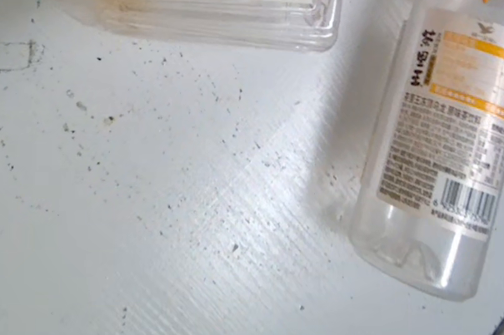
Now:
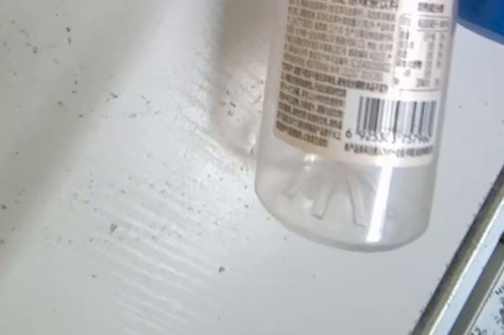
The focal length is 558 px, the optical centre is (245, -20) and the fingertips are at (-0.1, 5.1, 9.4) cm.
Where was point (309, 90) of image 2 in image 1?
[410, 167]
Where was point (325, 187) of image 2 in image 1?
[407, 244]
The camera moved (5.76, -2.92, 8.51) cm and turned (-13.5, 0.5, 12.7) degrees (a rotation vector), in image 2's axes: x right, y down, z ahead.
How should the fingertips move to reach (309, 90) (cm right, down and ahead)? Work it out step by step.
In image 1: (410, 167)
Lens distortion: small
With the camera's turn undone = (410, 167) rotated by (13.5, -0.5, -12.7) degrees = (419, -8)
Parallax in x = 419 − 309 = 110 px
Pixels from centre = 419 − 245 = 174 px
Depth = (focal length × move right − pixels from centre × move ahead) / parallax = (558 × 5.76 − 174 × 8.51) / 110 = (3214.08 − 1480.74) / 110 = 1733.34 / 110 = 15.8 cm
Right of the camera ≈ 1.8 cm
Down from the camera ≈ 2.9 cm
From the fingertips = (right, down, depth) − fingertips = (1.8, 2.9, 15.8) − (-0.1, 5.1, 9.4) = (1.9, -2.2, 6.4) cm
Between the fingers? no
